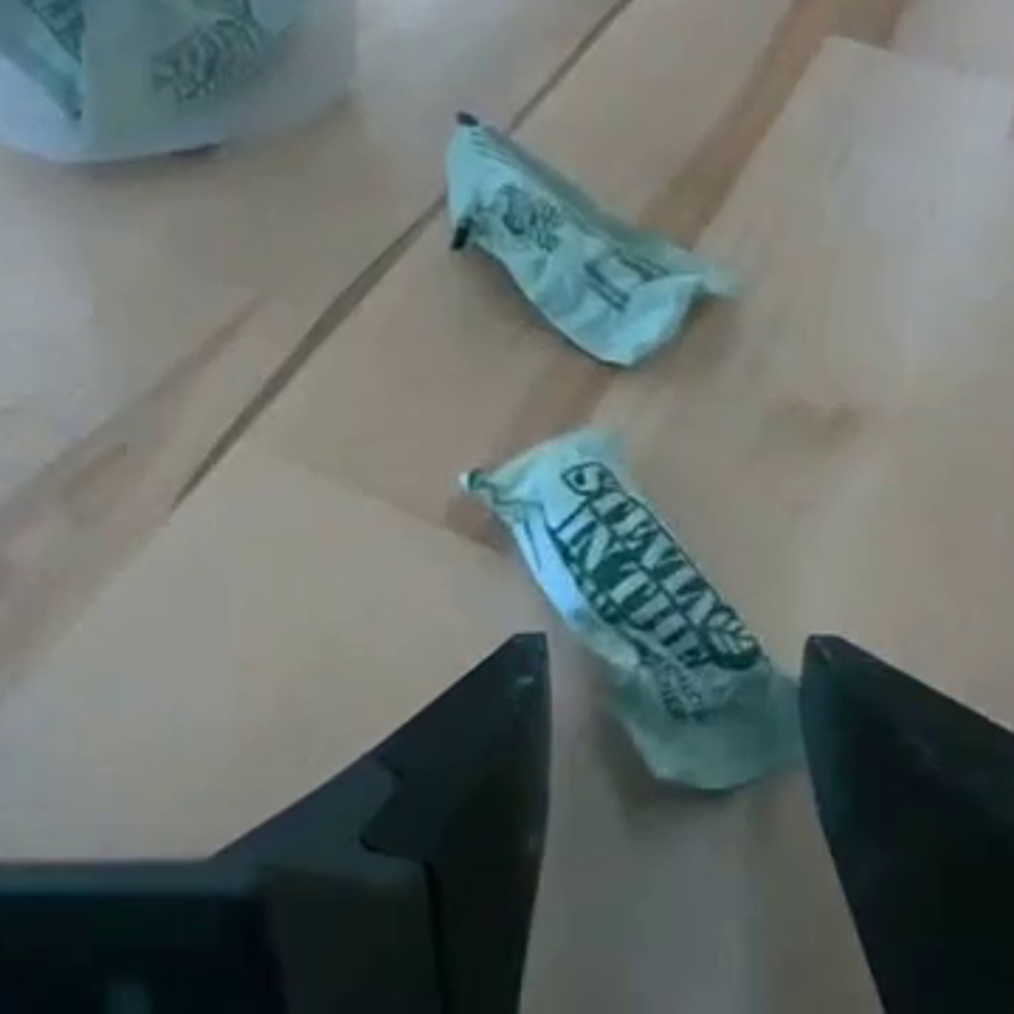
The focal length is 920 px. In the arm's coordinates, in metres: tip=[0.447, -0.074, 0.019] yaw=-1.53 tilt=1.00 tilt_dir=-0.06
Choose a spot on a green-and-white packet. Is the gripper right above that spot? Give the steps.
Green-and-white packet: at (705, 699)
Spot straight below the gripper: (681, 674)
Offset right in the image ≈ 0.002 m
Offset up in the image ≈ -0.003 m
Image right, in the arm's axes = (cos(yaw), sin(yaw)) = (cos(-1.53), sin(-1.53)) = (0.041, -0.999)
Image up, in the arm's axes = (-sin(yaw), cos(yaw)) = (0.999, 0.041)
Move = offset right × image right + offset up × image up = 0.002 × (0.041, -0.999) + (-0.003) × (0.999, 0.041) = (-0.003, -0.002) m
Goal = tip + move = (0.447, -0.074) + (-0.003, -0.002) = (0.444, -0.076) m
Distance to move = √((-0.003)² + (-0.002)²) = 0.004 m
Lined up (within 0.02 m)? 0.004 < 0.02, so yes
